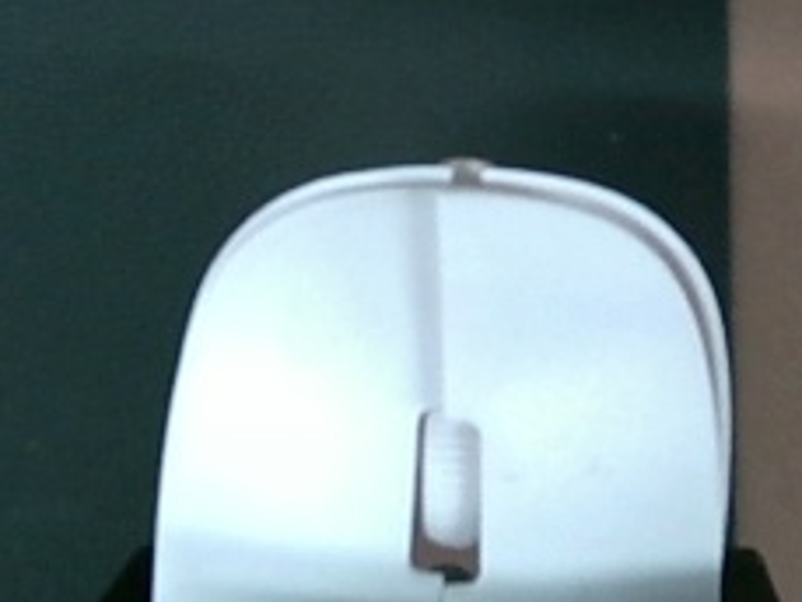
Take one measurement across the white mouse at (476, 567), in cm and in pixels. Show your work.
Actual span ≈ 5.8 cm
Endpoints: (155, 567), (719, 567)
Span in pixels = 719 - 155 = 564 px
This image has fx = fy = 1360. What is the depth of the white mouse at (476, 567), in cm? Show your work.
Distance = focal length * actual span / span in pixels = 1360 * 5.8 / 564 = 14.0 cm
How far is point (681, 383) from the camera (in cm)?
14.1
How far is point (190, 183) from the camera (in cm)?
21.3
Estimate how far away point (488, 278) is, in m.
0.140
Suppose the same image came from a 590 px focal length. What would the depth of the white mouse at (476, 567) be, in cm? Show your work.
Distance = focal length * actual span / span in pixels = 590 * 5.8 / 564 = 6.1 cm
